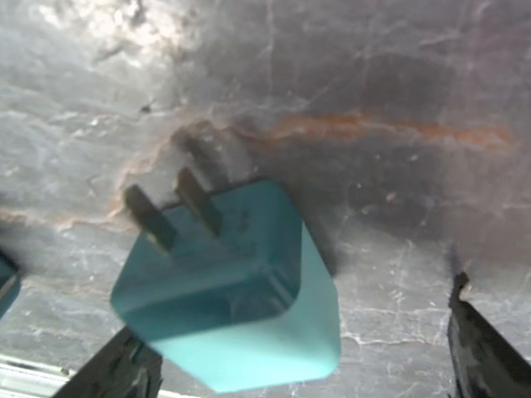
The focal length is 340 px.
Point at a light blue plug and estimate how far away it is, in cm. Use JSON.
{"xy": [224, 292], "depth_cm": 7.1}
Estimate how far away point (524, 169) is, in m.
0.083
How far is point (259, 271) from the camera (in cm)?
7.0
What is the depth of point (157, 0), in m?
0.065
